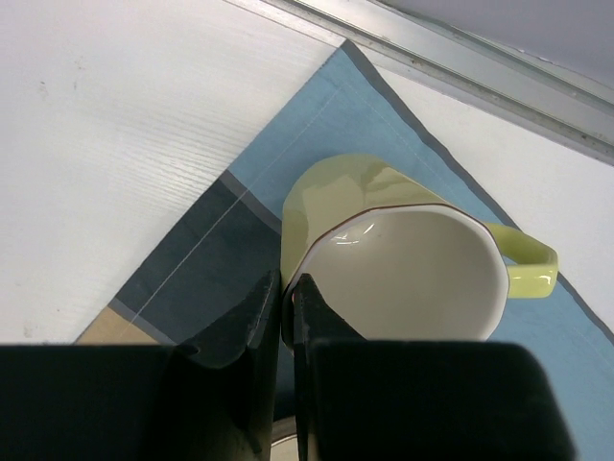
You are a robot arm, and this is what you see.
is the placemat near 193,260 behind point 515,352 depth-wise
Yes
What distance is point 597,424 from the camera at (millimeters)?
I'd say 316 millimeters.
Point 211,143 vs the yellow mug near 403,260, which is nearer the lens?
The nearer one is the yellow mug near 403,260.
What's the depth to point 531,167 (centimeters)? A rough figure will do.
That's 28 centimeters.
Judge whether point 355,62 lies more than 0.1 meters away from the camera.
Yes
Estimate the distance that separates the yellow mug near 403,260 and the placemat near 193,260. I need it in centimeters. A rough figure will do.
Approximately 14 centimeters.
